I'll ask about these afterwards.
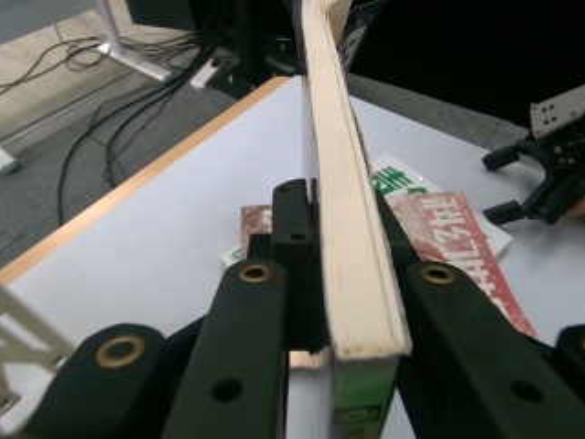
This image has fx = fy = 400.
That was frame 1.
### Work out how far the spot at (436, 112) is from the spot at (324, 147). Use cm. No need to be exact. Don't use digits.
one hundred eighty centimetres

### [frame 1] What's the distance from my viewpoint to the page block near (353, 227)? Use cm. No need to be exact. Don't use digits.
seven centimetres

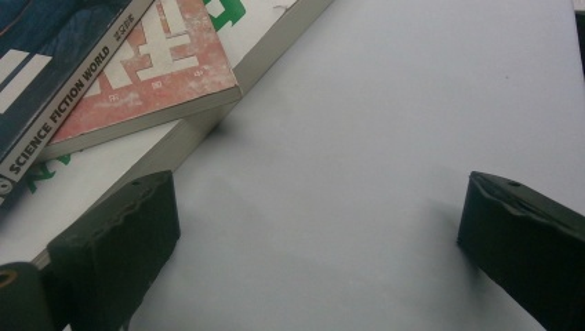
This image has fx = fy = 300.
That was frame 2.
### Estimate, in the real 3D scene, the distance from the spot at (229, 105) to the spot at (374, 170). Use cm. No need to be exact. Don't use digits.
six centimetres

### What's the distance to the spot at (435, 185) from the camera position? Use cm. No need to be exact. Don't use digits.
eleven centimetres

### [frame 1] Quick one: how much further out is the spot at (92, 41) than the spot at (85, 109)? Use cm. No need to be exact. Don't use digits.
thirty-eight centimetres

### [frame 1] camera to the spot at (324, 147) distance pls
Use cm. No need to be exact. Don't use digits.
eight centimetres

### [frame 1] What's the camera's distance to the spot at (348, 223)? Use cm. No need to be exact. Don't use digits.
seven centimetres

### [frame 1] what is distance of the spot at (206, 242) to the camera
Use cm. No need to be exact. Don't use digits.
forty-five centimetres

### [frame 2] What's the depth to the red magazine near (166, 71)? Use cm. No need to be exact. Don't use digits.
ten centimetres

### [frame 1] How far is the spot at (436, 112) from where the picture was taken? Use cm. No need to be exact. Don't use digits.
one hundred seventy-one centimetres

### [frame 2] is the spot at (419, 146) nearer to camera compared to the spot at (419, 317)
no

